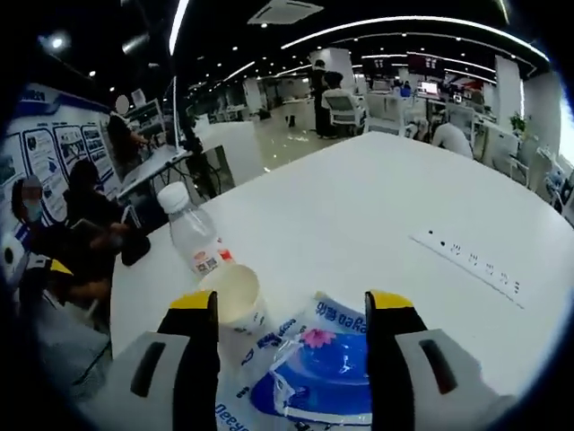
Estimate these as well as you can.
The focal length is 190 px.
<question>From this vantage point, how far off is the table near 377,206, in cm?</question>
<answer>In this image, the depth of the table near 377,206 is roughly 36.9 cm.</answer>
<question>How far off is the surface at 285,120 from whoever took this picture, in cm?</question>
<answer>The surface at 285,120 lies at roughly 477.0 cm from the camera.</answer>
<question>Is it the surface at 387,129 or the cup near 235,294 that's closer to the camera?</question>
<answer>The surface at 387,129 and the cup near 235,294 differ in depth, and the closer of them is the cup near 235,294.</answer>
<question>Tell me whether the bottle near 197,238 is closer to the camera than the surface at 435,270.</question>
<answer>yes</answer>
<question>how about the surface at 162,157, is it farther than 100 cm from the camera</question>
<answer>no</answer>
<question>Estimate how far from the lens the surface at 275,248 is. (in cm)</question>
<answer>From the viewpoint of this photo, the surface at 275,248 is 32.4 cm away.</answer>
